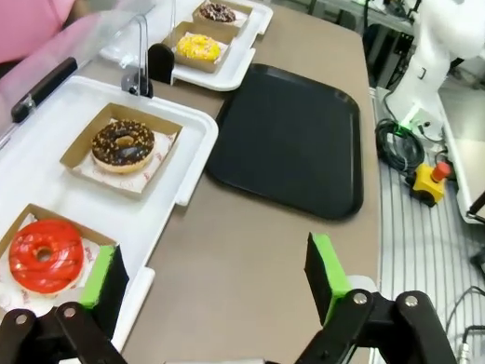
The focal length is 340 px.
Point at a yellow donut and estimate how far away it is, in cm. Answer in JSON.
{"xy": [201, 47], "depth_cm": 68.2}
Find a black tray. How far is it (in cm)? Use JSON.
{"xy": [286, 148], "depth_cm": 56.1}
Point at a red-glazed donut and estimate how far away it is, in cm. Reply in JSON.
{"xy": [46, 255], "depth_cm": 35.4}
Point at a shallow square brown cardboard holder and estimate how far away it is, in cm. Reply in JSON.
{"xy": [79, 148], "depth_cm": 47.4}
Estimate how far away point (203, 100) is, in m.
0.625
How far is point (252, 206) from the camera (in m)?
0.472
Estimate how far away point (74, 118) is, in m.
0.549
